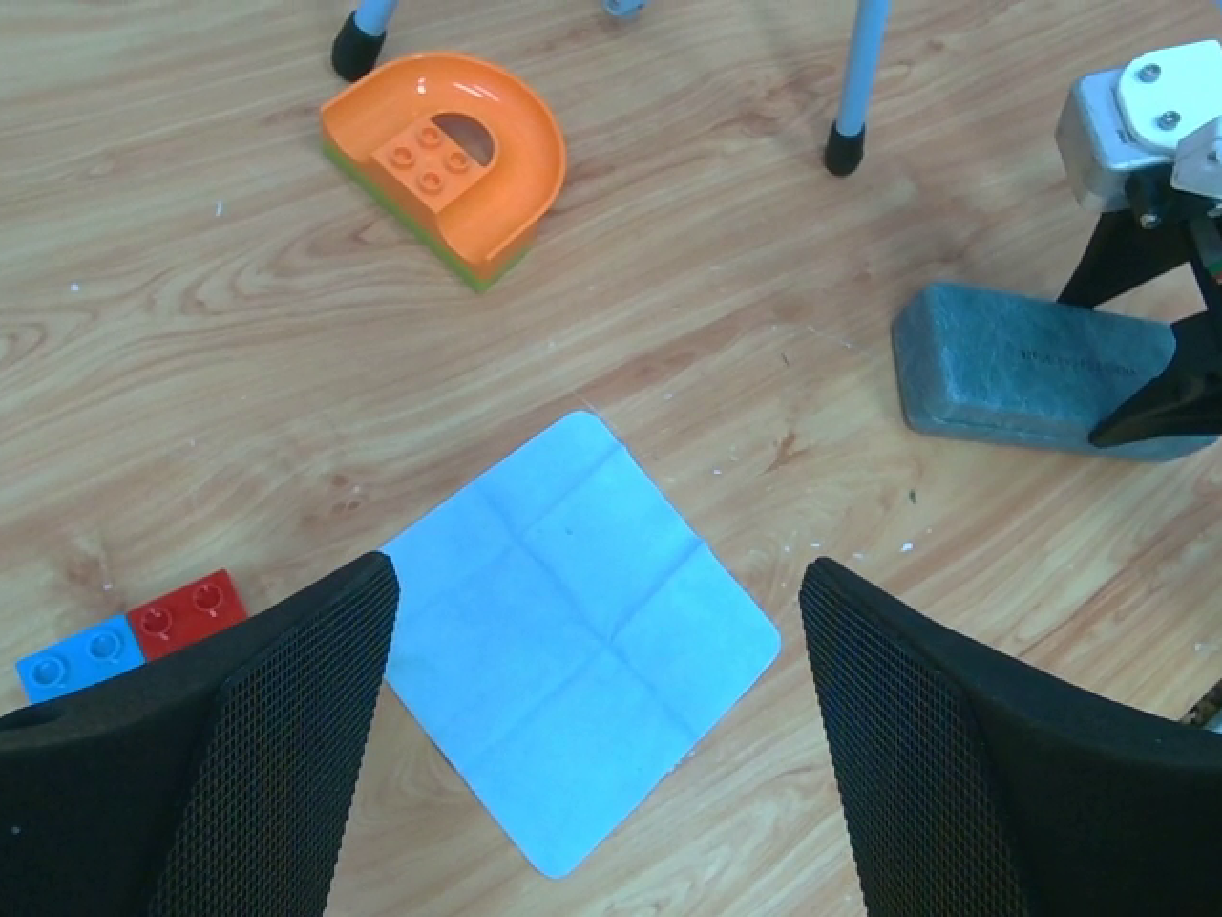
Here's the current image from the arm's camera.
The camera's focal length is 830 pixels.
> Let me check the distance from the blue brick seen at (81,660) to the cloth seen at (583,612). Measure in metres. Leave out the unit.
0.172
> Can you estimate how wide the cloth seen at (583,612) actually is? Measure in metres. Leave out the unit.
0.134
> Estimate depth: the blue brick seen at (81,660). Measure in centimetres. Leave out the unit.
24.7
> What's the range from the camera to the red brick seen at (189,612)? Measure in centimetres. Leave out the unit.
25.9
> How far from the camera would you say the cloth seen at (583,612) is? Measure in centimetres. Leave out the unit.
33.1
